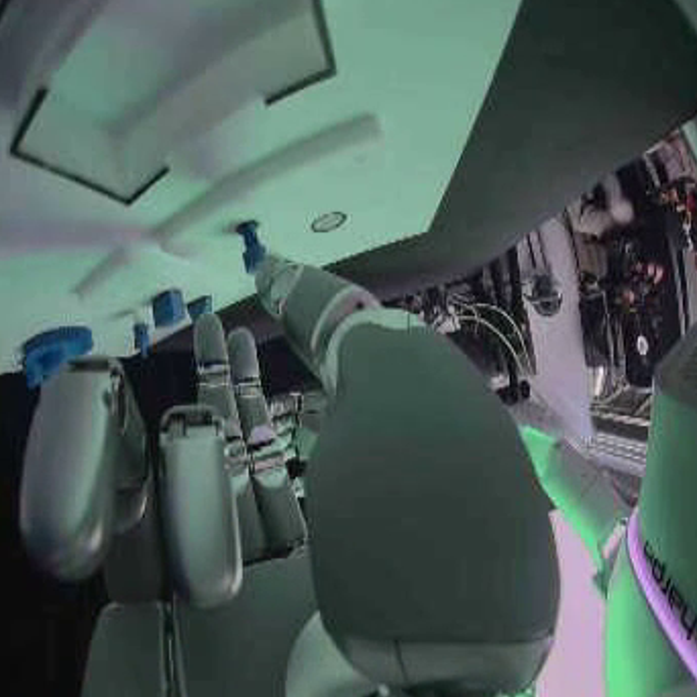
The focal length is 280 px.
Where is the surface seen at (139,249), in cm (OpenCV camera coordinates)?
(-10.4, -4.4, 11.2)

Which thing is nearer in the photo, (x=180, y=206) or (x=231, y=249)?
(x=180, y=206)

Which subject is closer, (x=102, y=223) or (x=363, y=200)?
(x=102, y=223)

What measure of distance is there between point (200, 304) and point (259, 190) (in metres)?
0.123

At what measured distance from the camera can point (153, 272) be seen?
0.135 metres

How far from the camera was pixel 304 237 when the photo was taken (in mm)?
176

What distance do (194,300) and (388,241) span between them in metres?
0.171

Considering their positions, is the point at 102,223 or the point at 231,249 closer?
the point at 102,223

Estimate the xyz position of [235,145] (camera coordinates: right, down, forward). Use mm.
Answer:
(-38, -60, 86)

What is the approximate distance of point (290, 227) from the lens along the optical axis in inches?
6.05

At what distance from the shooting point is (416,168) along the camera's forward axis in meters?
0.138

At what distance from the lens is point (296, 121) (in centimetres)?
8.6

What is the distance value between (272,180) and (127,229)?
68 millimetres

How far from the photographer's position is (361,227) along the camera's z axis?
0.194 m

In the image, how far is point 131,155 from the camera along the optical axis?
2.04 inches

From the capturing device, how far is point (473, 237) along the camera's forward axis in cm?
32.0

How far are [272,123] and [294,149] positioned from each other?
18mm

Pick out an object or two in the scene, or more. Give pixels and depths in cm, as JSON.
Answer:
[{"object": "small blue peg", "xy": [253, 243], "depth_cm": 13.0}]
